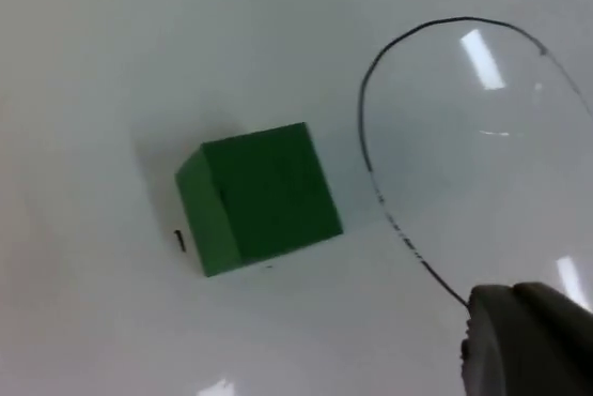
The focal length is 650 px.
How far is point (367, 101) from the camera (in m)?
0.36
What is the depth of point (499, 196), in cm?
37.5
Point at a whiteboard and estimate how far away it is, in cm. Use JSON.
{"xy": [64, 93], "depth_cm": 30.3}
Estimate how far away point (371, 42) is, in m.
0.38
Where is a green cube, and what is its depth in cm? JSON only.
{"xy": [254, 192], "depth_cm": 26.3}
